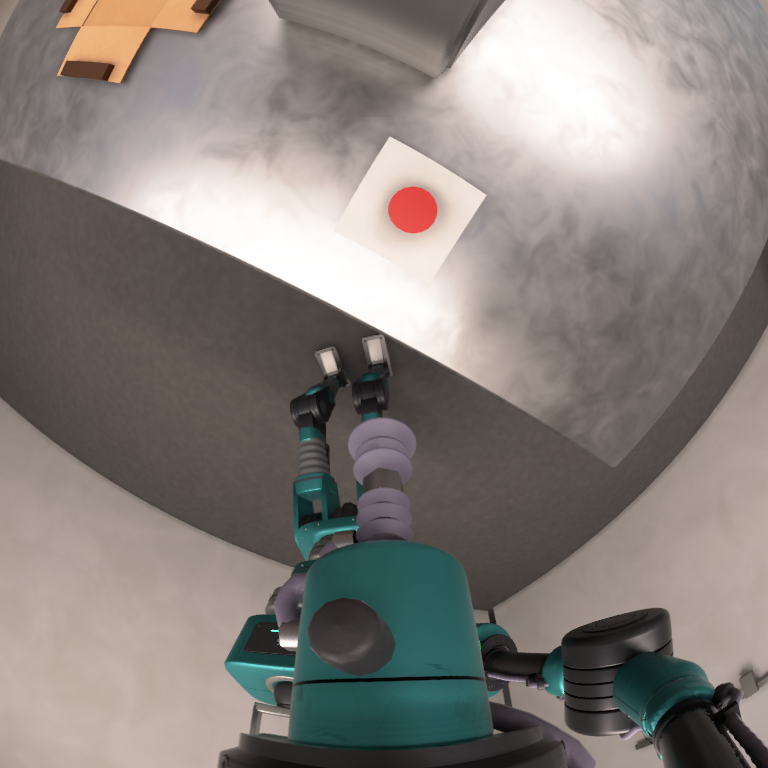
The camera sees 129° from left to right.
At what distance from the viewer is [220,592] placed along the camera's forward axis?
1765 mm

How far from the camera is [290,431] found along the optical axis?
160.6 cm

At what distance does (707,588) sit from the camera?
1.11 meters

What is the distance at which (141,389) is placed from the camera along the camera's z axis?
4.883 feet

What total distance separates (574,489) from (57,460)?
142.99 inches

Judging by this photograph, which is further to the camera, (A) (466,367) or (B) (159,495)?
(B) (159,495)

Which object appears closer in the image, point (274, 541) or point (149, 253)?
point (149, 253)

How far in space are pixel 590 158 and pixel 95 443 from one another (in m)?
2.69

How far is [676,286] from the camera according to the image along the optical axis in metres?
0.38

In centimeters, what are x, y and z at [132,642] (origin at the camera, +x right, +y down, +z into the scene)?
(-143.3, 147.2, 115.0)

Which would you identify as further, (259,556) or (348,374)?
(259,556)

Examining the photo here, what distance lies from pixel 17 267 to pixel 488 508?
10.757 ft

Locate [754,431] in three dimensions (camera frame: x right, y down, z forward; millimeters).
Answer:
(2388, 306, 1231)

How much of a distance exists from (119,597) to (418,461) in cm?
201.2

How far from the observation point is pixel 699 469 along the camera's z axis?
61.42 inches

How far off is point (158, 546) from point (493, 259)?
8.131ft

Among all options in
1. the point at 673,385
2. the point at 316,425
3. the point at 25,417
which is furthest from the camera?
the point at 25,417

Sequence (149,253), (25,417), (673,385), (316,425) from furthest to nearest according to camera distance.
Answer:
(25,417) → (149,253) → (316,425) → (673,385)

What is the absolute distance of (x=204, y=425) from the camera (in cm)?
159.4

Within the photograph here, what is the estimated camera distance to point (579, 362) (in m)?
0.44

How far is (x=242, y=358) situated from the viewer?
1.42m

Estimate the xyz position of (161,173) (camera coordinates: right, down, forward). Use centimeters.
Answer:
(-28.1, -26.6, 30.6)

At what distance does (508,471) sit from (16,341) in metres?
3.29
